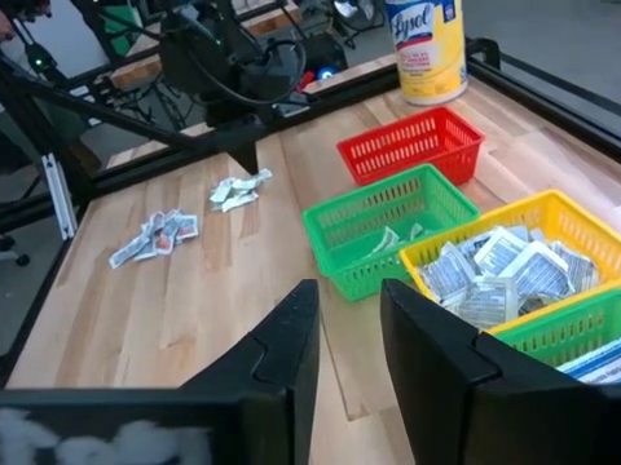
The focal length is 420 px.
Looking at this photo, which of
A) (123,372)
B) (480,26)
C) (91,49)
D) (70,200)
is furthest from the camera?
(480,26)

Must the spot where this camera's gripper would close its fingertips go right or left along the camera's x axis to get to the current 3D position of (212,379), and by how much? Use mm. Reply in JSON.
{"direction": "left", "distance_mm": 27}

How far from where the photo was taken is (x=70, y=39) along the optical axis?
73.80 inches

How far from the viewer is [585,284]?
0.32 meters

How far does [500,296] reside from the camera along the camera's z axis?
31.6 cm

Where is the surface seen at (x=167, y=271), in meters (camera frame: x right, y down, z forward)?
(-0.185, 0.051, 0.547)

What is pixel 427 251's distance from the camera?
369 millimetres

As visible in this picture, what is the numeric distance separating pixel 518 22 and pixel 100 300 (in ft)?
11.99

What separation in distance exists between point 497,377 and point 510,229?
321mm

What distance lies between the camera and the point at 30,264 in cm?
256.2

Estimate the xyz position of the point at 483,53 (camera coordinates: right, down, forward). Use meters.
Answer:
(0.308, -0.319, 0.733)

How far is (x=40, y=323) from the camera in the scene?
1.791 ft

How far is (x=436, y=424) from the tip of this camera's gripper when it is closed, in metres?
0.04

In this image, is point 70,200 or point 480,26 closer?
point 70,200

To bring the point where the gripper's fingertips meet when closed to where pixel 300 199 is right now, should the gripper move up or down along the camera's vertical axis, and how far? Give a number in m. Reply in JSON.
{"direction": "up", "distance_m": 0.064}

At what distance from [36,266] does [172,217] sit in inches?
93.39

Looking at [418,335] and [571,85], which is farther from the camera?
[571,85]

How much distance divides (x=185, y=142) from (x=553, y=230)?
632 millimetres

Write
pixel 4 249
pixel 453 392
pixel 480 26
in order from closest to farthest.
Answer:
1. pixel 453 392
2. pixel 4 249
3. pixel 480 26

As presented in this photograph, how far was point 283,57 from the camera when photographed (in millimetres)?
499

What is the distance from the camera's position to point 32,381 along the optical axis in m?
0.47

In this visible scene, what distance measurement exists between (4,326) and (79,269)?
2.00 metres

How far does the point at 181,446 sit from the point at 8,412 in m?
0.01

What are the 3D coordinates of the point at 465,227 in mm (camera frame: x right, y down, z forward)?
(137, -4, 366)

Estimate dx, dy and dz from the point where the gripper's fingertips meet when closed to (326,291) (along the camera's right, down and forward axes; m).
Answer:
(0.004, 0.043, 0.327)

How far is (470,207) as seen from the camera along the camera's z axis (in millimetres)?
382
